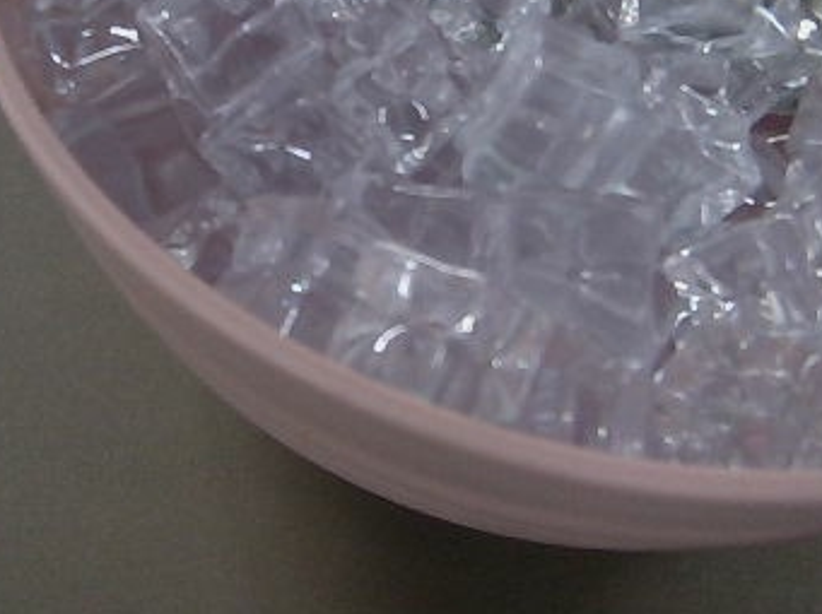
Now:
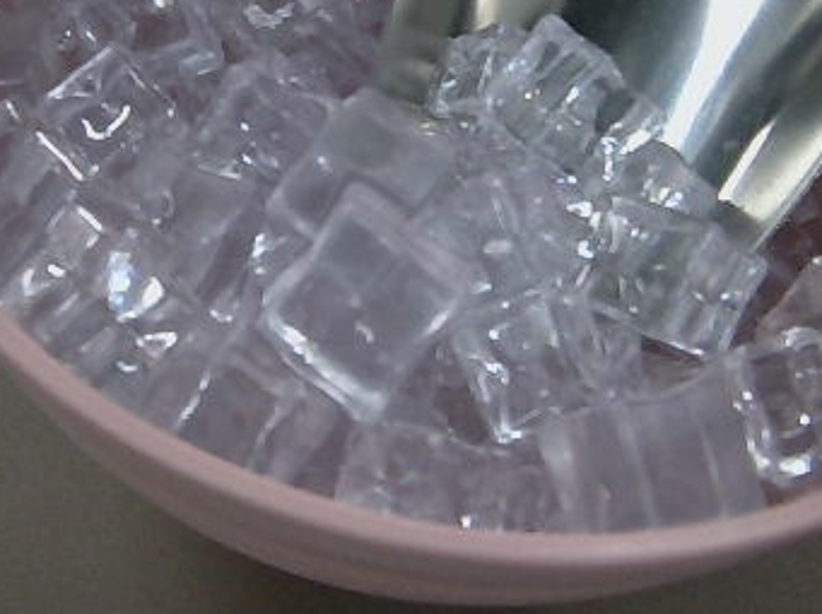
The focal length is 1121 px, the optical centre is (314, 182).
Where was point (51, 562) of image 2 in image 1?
[78, 468]
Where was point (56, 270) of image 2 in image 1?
moved
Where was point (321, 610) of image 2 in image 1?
[360, 522]
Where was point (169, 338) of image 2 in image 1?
moved
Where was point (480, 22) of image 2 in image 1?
moved
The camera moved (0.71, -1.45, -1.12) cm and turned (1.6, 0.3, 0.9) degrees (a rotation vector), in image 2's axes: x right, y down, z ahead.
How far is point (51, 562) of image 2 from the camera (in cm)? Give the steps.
In image 1: (78, 468)
Lens distortion: small
With the camera's turn undone = (78, 468) rotated by (-1.6, -0.3, -0.9) degrees = (75, 506)
Parallax in y = 506 - 562 = -56 px
Pixels from centre = 506 - 182 = 324 px
Depth = (focal length * move down - pixels from centre * move ahead) / parallax = (1121 * (-1.45) - 324 * (-1.12)) / (-56) = (-1625.45 - (-362.88)) / (-56) = -1262.57 / (-56) = 22.5 cm
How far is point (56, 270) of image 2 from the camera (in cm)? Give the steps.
In image 1: it moved, so can't triangulate
Depth by eye ≈ 18.4 cm
